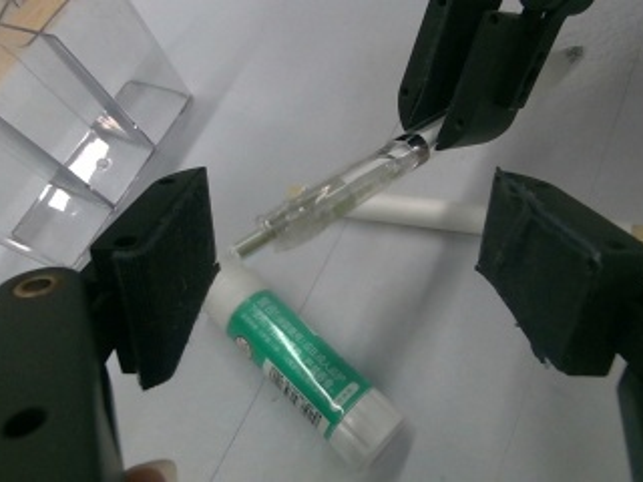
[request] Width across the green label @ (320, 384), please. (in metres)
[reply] Best guess: 0.022 metres.
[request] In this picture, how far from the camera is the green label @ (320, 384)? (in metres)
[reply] Somewhere near 0.149 metres.
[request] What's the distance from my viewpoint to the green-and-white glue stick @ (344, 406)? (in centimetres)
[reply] Close to 14.5 centimetres.
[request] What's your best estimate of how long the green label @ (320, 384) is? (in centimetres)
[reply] It measures roughly 5.5 centimetres.
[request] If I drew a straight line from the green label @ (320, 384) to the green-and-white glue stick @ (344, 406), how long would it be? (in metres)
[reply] About 0.011 metres, straight-line.
